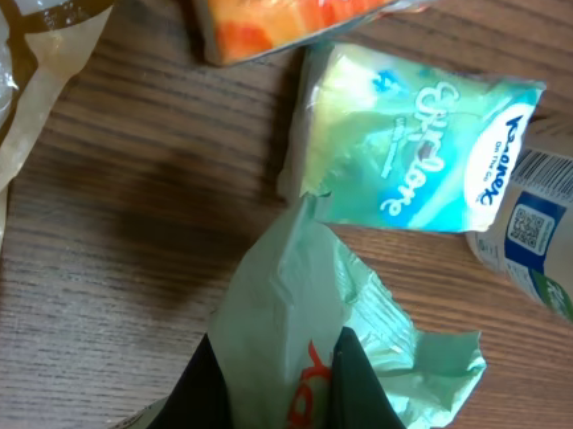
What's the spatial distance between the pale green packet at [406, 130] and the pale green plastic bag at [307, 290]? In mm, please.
~66 millimeters

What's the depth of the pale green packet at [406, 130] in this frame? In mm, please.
~123 millimeters

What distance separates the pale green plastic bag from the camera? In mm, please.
~81 millimeters

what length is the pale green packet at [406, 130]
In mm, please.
~71 millimeters

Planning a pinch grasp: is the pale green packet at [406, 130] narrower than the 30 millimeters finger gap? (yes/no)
no

